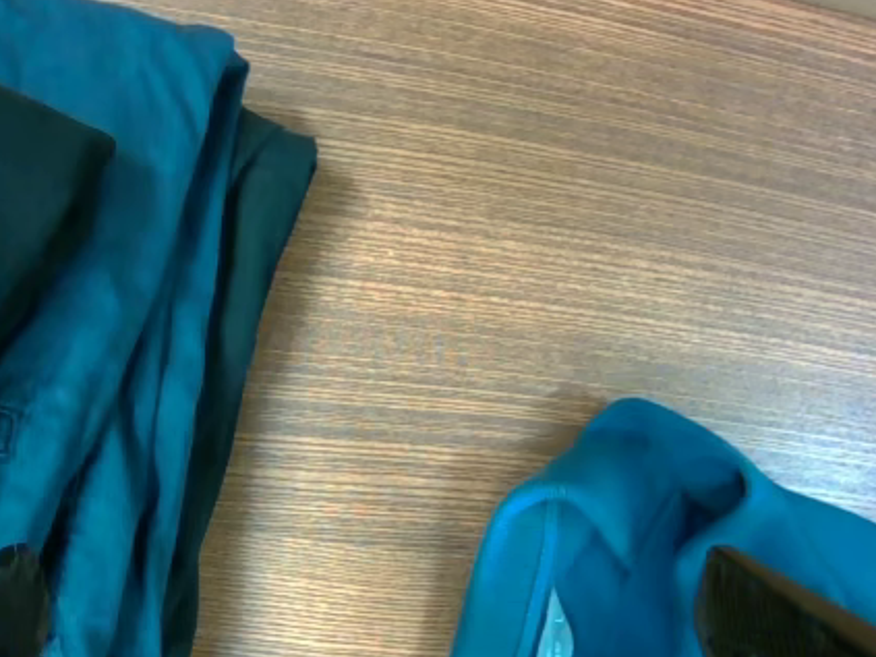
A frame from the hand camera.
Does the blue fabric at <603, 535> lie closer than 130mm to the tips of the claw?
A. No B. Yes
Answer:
A
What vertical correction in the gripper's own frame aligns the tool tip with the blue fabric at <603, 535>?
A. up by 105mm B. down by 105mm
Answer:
B
